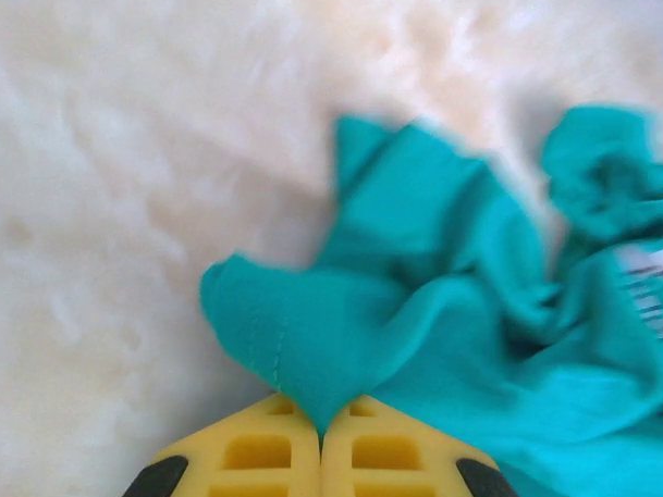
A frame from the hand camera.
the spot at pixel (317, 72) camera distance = 230 mm
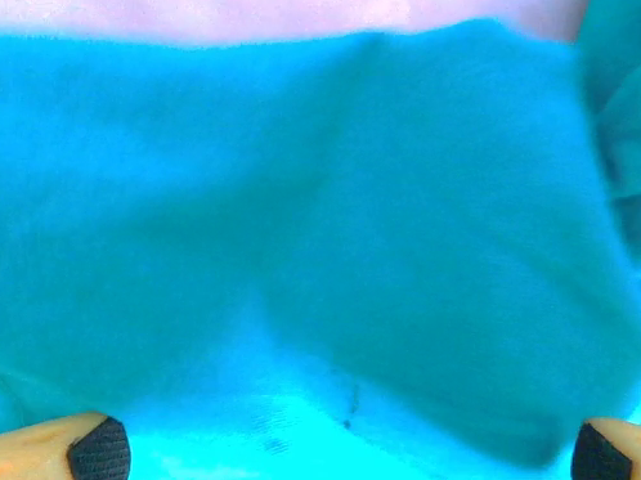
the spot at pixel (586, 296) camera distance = 99 mm
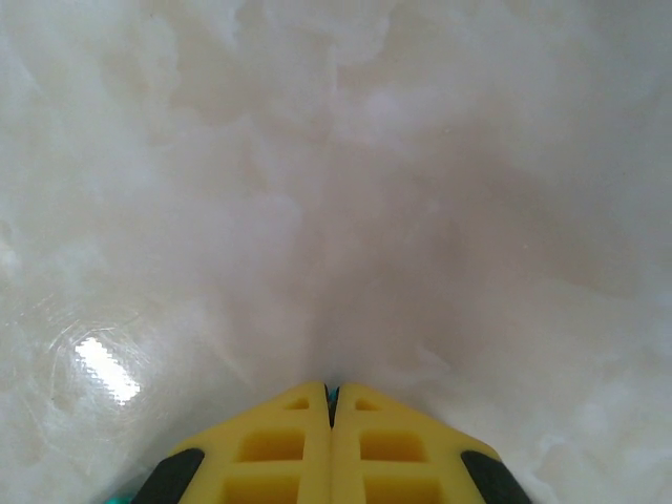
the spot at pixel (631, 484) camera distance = 99 mm
